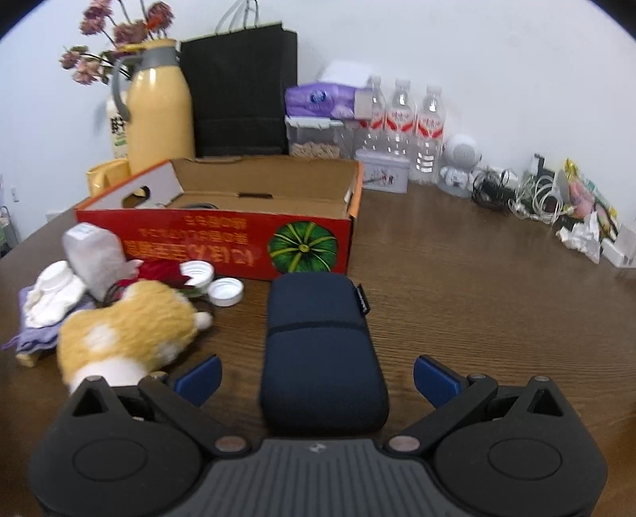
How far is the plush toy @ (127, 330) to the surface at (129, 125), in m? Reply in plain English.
From the plush toy @ (127, 330) to the surface at (129, 125) it is 0.468 meters.
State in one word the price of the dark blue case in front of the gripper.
Unknown
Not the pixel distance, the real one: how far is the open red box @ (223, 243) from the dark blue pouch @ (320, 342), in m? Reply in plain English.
A straight line from the open red box @ (223, 243) to the dark blue pouch @ (320, 342) would be 0.134 meters long.
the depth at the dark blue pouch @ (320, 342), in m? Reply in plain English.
The photo places the dark blue pouch @ (320, 342) at a depth of 0.179 meters.
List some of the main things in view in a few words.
Red box, plush toy, black bag, bottles, cables
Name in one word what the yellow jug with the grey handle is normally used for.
Pouring
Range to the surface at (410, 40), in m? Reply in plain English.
The distance between the lens and the surface at (410, 40) is 0.437 meters.
